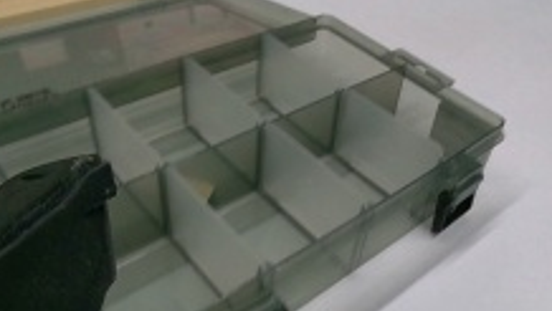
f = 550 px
Straight-line distance, pixel x=102, y=142 to the box at x=224, y=163?
61 mm
What distance separates pixel x=72, y=137 from the camera?
263 mm
What's farther from the viewpoint: pixel x=327, y=286 or pixel x=274, y=82?
Pixel x=274, y=82
What's the distance to pixel x=102, y=142 from the camera position?
259 mm
Estimate depth: the box at x=224, y=163.
237 mm
Can you tell how far pixel x=138, y=142 is from the camera?
228 mm
If you measured straight from pixel x=72, y=137 to pixel x=327, y=286 with a ruler, what would you get?
135 mm
Give the depth of pixel x=201, y=256 relative to the camera.
217 mm
